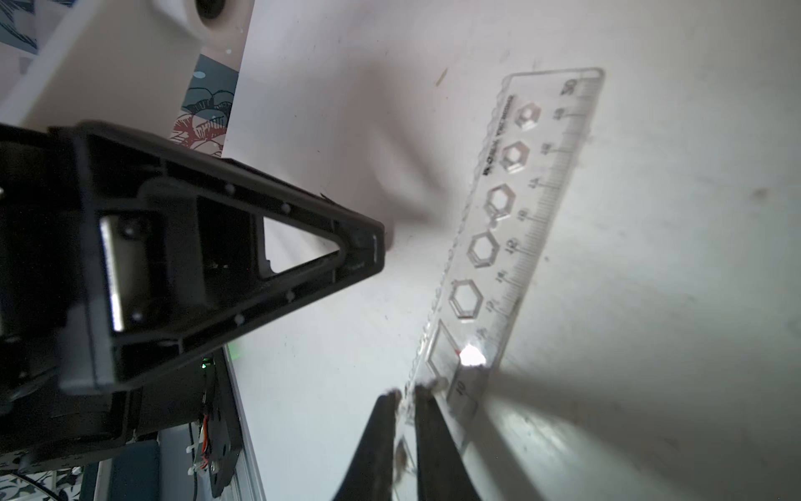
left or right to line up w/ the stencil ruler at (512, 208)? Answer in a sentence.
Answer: The side of the gripper that the stencil ruler at (512, 208) is on is the right.
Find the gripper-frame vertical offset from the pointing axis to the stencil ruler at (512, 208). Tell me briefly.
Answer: Go 5.8 cm up.
